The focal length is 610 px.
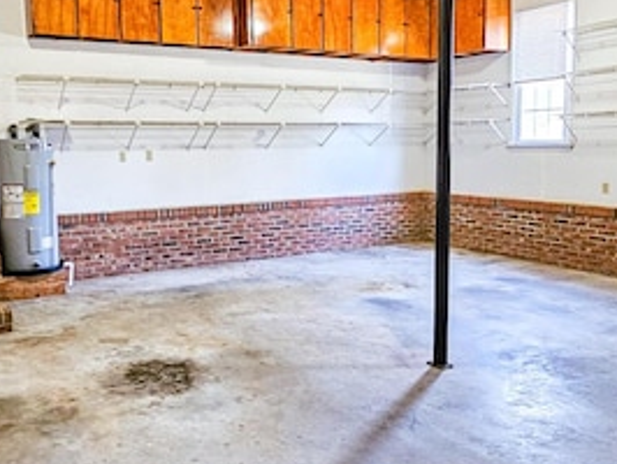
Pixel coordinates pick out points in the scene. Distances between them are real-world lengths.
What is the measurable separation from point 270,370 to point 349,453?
1.06 m

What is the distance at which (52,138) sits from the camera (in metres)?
6.00

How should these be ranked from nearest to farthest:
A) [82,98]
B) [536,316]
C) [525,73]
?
[536,316] → [82,98] → [525,73]

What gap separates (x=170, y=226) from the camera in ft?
22.1

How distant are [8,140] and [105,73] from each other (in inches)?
54.9

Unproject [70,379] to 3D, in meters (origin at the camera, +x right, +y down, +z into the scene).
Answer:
(-1.40, 0.85, 3.51)

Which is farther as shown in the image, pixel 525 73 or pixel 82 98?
pixel 525 73

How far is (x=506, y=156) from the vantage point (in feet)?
24.7

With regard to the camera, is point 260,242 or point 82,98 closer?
point 82,98

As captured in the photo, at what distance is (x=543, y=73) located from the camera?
7060 mm

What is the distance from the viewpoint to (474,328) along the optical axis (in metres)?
4.61

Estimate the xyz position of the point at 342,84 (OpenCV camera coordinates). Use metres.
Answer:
(0.38, -1.92, 7.84)

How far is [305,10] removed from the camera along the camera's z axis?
7.01m

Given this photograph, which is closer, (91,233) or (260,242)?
(91,233)

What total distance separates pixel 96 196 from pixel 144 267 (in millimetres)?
948

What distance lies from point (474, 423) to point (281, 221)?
186 inches

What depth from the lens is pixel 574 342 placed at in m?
4.31

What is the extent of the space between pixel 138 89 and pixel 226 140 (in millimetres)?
1181

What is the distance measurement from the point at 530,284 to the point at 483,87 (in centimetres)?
279

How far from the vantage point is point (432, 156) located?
8605mm

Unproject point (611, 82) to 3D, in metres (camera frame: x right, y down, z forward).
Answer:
(2.99, -1.53, 6.36)

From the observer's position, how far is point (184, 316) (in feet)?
15.9

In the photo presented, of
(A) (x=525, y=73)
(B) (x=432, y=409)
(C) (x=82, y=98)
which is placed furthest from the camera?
(A) (x=525, y=73)
